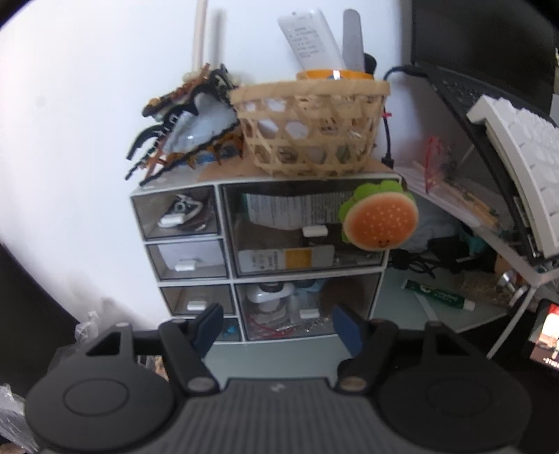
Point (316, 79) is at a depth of 11.9 cm.
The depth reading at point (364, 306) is 25.9 cm.
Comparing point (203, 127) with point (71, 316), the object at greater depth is point (71, 316).
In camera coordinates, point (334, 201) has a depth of 20.0 cm.
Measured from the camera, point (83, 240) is 37.8 cm away.
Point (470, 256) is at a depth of 34.7 cm.
